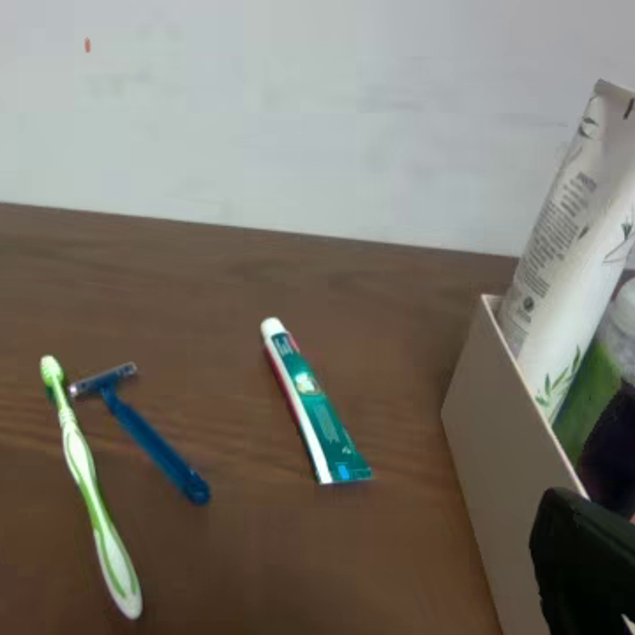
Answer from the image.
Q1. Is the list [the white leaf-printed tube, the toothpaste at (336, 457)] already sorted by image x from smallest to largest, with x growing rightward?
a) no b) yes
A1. a

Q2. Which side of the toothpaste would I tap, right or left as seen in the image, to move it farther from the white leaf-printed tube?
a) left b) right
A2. b

